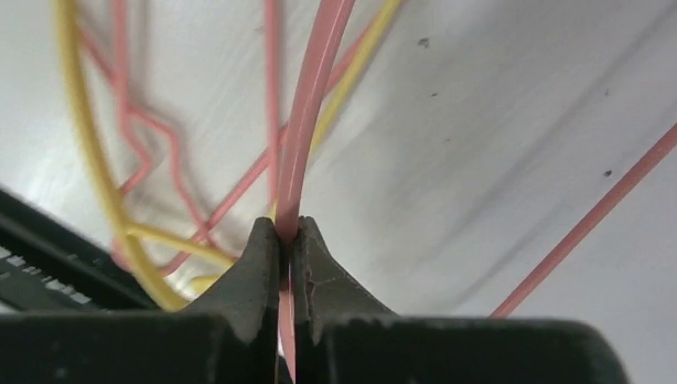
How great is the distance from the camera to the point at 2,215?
239 millimetres

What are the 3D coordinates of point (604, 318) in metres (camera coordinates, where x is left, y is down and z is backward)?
(-0.128, 0.061, -0.245)

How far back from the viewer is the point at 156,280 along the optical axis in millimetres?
227

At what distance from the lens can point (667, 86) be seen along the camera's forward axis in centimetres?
17.9

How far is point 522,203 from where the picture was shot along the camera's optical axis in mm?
211

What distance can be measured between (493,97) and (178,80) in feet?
0.41

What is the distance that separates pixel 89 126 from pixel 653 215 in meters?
0.23

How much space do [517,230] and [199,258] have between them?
15.4 centimetres

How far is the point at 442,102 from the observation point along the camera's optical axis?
0.615ft

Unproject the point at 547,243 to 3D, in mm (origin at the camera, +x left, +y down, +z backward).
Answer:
(-92, 22, -222)

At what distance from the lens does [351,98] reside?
0.19 metres

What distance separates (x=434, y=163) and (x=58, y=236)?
7.84 inches

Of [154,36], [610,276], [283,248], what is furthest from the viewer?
[610,276]

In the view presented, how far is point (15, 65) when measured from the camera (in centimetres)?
18.9

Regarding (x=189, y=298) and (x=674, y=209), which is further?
(x=189, y=298)

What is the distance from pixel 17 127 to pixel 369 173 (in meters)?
0.16

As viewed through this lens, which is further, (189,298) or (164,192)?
(189,298)

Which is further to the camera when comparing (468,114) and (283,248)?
(468,114)

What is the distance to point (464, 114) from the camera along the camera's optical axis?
0.622ft

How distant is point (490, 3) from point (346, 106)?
0.206ft

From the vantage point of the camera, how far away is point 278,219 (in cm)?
13.1

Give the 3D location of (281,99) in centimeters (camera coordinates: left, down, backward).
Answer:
(2.3, -3.7, -19.1)

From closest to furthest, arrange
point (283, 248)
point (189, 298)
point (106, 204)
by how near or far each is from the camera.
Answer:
point (283, 248), point (106, 204), point (189, 298)
